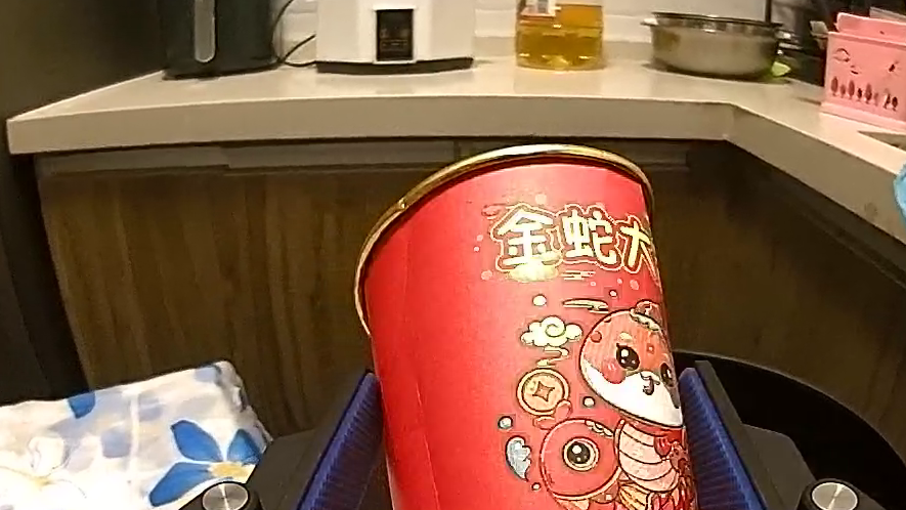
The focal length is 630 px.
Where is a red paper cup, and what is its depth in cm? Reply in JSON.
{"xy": [507, 287], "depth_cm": 10.6}
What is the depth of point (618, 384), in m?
0.097
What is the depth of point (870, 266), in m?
0.496
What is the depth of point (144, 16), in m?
1.014
